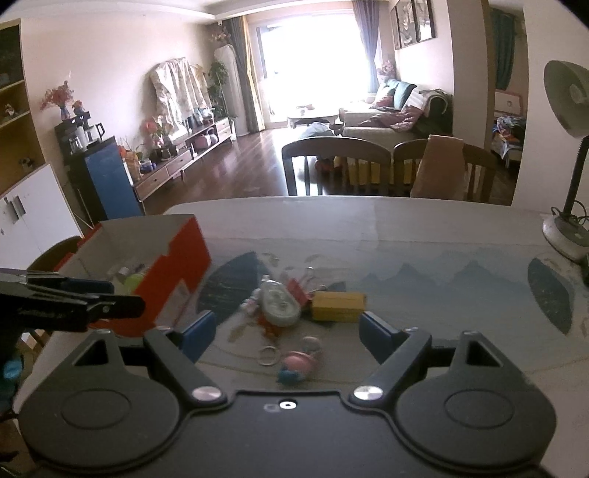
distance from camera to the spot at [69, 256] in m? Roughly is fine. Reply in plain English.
0.4 meters, roughly.

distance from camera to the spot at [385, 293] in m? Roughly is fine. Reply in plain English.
0.4 meters, roughly.

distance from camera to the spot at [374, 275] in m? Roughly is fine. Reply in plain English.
0.4 meters, roughly.

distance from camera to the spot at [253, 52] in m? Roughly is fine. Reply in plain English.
4.0 meters, roughly.

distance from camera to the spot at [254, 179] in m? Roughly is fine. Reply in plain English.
2.9 meters, roughly.

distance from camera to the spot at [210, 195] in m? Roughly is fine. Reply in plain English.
2.7 meters, roughly.

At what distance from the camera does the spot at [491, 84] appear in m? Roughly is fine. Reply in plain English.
I'd say 1.3 meters.

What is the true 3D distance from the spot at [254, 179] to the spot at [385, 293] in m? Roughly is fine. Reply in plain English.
Roughly 2.7 meters in a straight line.

